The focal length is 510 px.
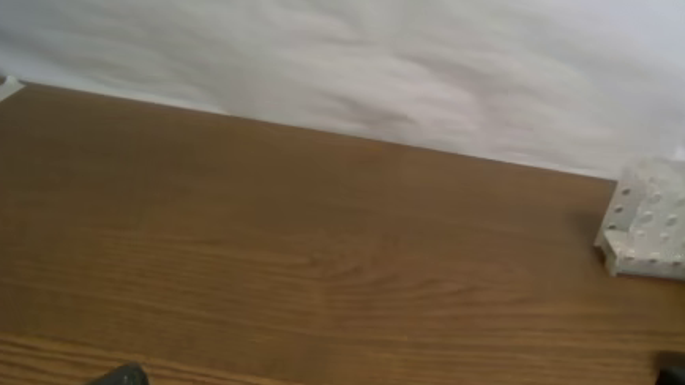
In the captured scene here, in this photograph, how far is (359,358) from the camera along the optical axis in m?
0.33

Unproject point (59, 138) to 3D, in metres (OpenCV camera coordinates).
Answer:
(-0.294, -0.056, 0.569)

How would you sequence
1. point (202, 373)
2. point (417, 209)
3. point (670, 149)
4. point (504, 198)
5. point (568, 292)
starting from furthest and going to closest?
1. point (670, 149)
2. point (504, 198)
3. point (417, 209)
4. point (568, 292)
5. point (202, 373)

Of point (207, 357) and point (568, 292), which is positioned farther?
point (568, 292)

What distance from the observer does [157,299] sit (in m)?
0.37

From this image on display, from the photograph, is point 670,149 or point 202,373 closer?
point 202,373

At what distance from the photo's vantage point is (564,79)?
1.849 feet

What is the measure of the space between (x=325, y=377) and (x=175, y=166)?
30.6 centimetres

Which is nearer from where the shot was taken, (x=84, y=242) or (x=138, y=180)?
(x=84, y=242)

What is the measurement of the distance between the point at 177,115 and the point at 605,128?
515 mm

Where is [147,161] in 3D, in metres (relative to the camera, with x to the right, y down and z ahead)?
(-0.194, -0.030, 0.539)

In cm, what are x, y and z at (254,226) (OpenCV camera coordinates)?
(-7.4, 3.0, 45.3)

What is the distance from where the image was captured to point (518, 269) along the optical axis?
1.400 ft

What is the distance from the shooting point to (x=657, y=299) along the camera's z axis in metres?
0.40

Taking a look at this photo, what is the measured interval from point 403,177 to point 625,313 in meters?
0.26

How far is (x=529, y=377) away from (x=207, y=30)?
1.677 ft

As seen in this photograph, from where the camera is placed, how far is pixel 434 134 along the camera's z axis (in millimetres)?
626

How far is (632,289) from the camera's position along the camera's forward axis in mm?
413

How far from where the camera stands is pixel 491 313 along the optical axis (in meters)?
0.38

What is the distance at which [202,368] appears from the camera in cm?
31.5

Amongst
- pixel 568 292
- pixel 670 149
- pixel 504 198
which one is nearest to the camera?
pixel 568 292

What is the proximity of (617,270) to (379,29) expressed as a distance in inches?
13.99

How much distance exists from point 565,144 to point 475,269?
266 millimetres
